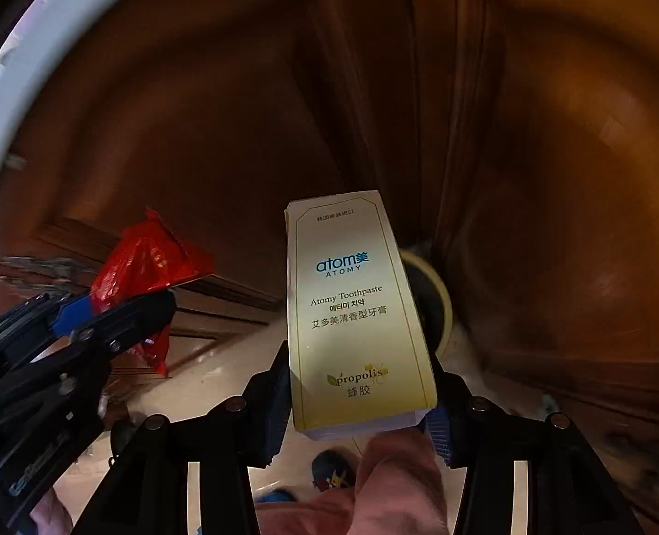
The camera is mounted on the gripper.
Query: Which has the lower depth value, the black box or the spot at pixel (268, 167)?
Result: Not in the image
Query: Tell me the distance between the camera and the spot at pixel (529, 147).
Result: 13.4 centimetres
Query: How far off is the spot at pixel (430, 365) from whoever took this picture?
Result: 8.5 centimetres
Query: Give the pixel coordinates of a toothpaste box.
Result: (353, 314)
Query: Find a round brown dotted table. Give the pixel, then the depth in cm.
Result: Not in view
